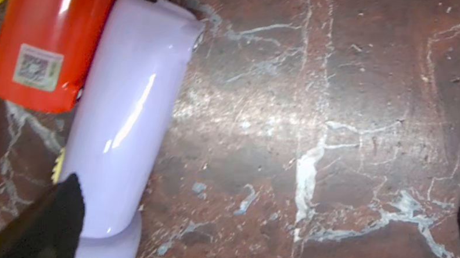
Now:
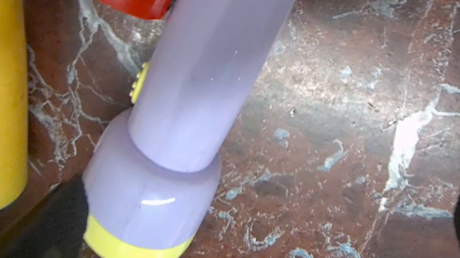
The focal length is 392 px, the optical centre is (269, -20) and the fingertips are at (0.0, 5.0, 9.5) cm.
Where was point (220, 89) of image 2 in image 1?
[126, 161]
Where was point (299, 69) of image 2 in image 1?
[205, 129]
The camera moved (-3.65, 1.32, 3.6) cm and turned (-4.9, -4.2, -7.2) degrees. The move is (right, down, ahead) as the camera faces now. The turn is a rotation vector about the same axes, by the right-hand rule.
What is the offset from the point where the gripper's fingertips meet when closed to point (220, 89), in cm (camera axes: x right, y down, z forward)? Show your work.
Match in image 1: (126, 161)
Lens distortion: small
Corrected for the turn = (126, 161) rotated by (4.9, 4.2, 7.2) degrees = (144, 102)
Parallax in x = 144 − 220 = -76 px
Pixels from centre = 144 − 269 = -125 px
Depth = (focal length × move right − pixels from centre × move ahead) ÷ parallax = (392 × (-3.65) − (-125) × 3.6) ÷ (-76) = (-1430.8 − (-450)) ÷ (-76) = -980.8 ÷ (-76) = 12.9 cm
Right of the camera ≈ -1.6 cm
Down from the camera ≈ 3.4 cm
Offset = (right, down, depth) − fingertips = (-1.6, 3.4, 12.9) − (0.0, 5.0, 9.5) = (-1.6, -1.6, 3.4) cm
Would closing now pinch that exact spot? no
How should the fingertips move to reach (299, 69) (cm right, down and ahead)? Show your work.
Match in image 1: (205, 129)
Lens distortion: small
Corrected for the turn = (205, 129) rotated by (4.9, 4.2, 7.2) degrees = (220, 83)
Parallax in x = 220 − 299 = -79 px
Pixels from centre = 220 − 269 = -49 px
Depth = (focal length × move right − pixels from centre × move ahead) ÷ parallax = (392 × (-3.65) − (-49) × 3.6) ÷ (-79) = (-1430.8 − (-176.4)) ÷ (-79) = -1254.4 ÷ (-79) = 15.9 cm
Right of the camera ≈ 1.2 cm
Down from the camera ≈ 3.4 cm
Offset = (right, down, depth) − fingertips = (1.2, 3.4, 15.9) − (0.0, 5.0, 9.5) = (1.2, -1.6, 6.4) cm
Would closing now pinch that exact spot? no
